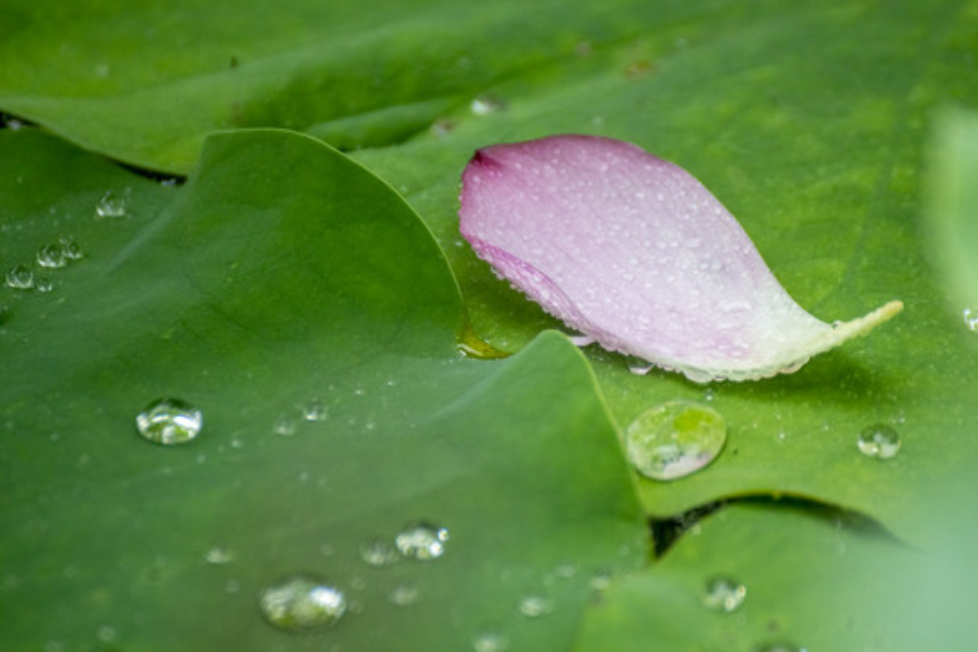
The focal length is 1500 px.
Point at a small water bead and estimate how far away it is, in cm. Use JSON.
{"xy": [674, 439], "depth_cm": 26.4}
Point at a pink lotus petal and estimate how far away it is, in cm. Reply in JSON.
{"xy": [638, 259], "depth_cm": 29.7}
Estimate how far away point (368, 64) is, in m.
0.373
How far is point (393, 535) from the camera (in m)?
0.240
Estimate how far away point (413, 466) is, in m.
0.248
